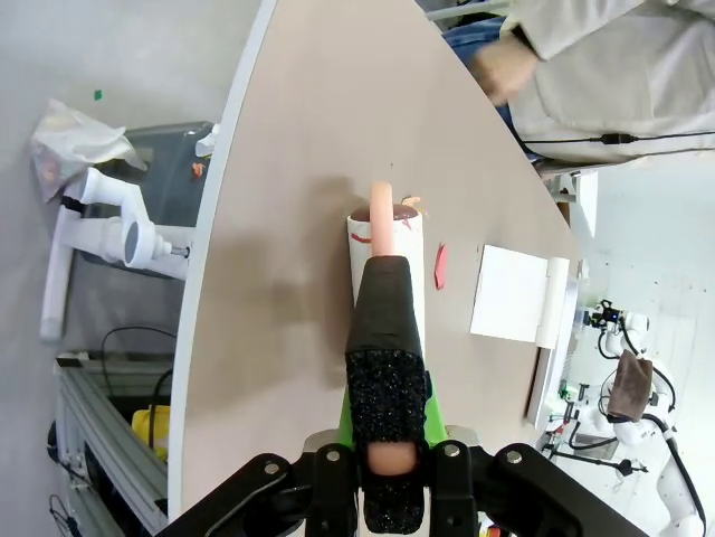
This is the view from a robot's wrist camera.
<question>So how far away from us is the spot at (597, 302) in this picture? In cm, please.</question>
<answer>About 203.6 centimeters.</answer>
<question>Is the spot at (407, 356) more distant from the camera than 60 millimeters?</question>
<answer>Yep.</answer>
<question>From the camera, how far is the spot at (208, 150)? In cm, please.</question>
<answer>About 64.6 centimeters.</answer>
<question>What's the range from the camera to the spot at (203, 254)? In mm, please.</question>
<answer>About 177 millimeters.</answer>
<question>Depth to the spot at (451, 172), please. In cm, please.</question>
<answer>About 36.1 centimeters.</answer>
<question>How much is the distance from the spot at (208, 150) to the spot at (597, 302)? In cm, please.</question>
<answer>About 216.7 centimeters.</answer>
